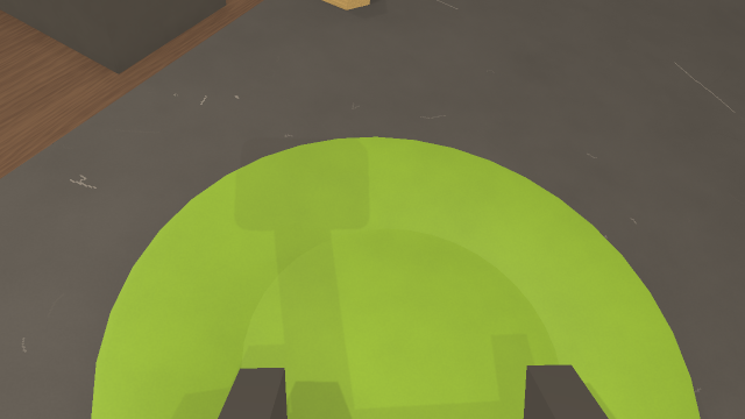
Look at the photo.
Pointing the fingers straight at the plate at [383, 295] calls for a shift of 0.006m to the left and 0.009m up.
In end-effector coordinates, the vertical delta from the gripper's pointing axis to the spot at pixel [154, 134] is 0.070m up.
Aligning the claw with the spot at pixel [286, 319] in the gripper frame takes 0.044m to the left and 0.005m up.
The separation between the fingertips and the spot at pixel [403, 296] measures 0.062m.
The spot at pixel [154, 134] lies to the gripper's left.
